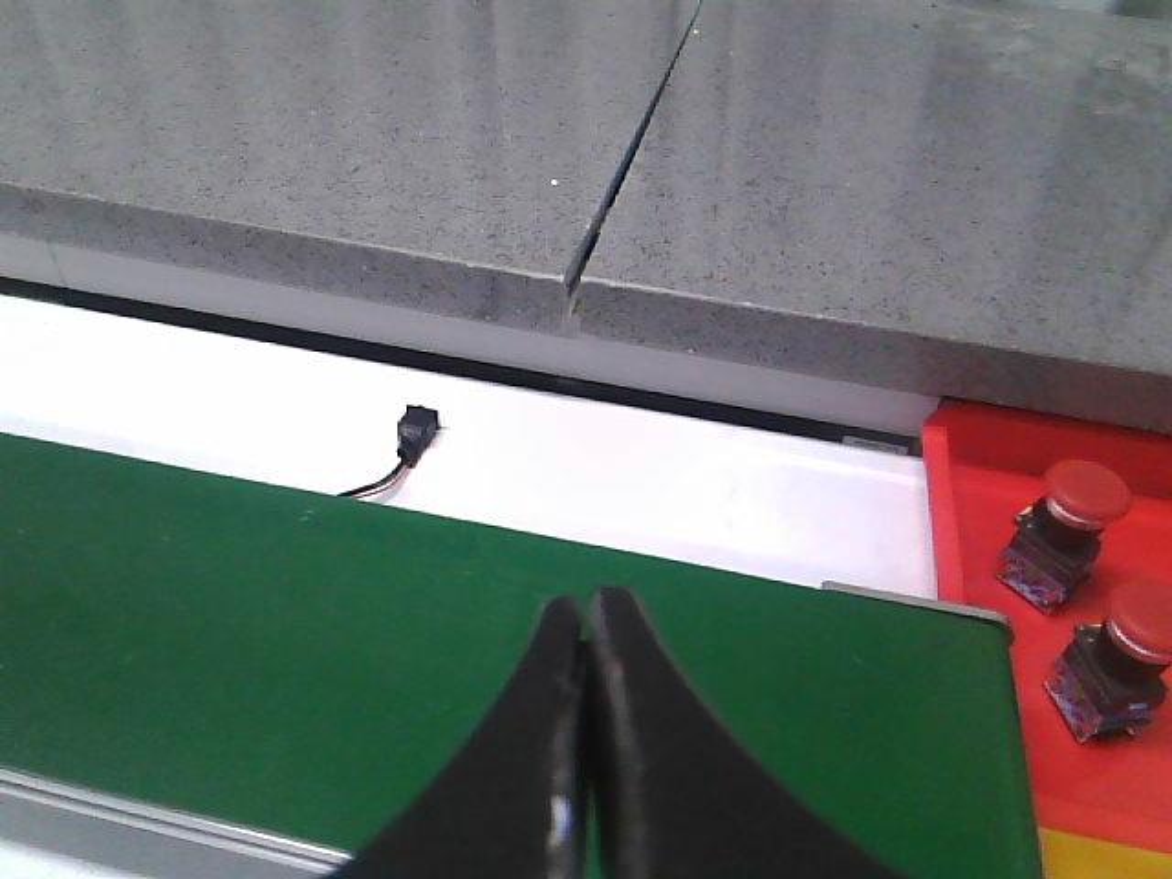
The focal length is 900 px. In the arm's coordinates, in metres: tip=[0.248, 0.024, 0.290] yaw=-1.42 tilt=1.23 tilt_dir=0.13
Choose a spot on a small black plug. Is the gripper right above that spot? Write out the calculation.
Small black plug: pixel (422, 422)
Spot straight below the gripper: below the picture
Gap right in the picture ≈ -0.091 m
Gap up in the picture ≈ 0.341 m
Picture right, in the arm's axes = (cos(yaw), sin(yaw)) = (cos(-1.42), sin(-1.42)) = (0.150, -0.989)
Picture up, in the arm's axes = (-sin(yaw), cos(yaw)) = (0.989, 0.150)
Move = gap right × picture right + gap up × picture up = -0.091 × (0.150, -0.989) + 0.341 × (0.989, 0.150) = (0.324, 0.141) m
Goal = tip + move = (0.248, 0.024) + (0.324, 0.141) = (0.572, 0.165) m
Length of the move = √(0.324² + 0.141²) = 0.353 m
Lined up (within 0.02 m)? 0.353 ≥ 0.02, so no
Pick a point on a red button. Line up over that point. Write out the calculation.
Red button: pixel (1088, 489)
Spot straight below the gripper: below the picture
Gap right in the picture ≈ 0.241 m
Gap up in the picture ≈ 0.236 m
Picture right, in the arm's axes = (cos(yaw), sin(yaw)) = (cos(-1.42), sin(-1.42)) = (0.150, -0.989)
Picture up, in the arm's axes = (-sin(yaw), cos(yaw)) = (0.989, 0.150)
Move = gap right × picture right + gap up × picture up = 0.241 × (0.150, -0.989) + 0.236 × (0.989, 0.150) = (0.270, -0.203) m
Goal = tip + move = (0.248, 0.024) + (0.270, -0.203) = (0.518, -0.179) m
Length of the move = √(0.270² + (-0.203)²) = 0.338 m
Lined up before moving (within 0.02 m)? 0.338 ≥ 0.02, so no
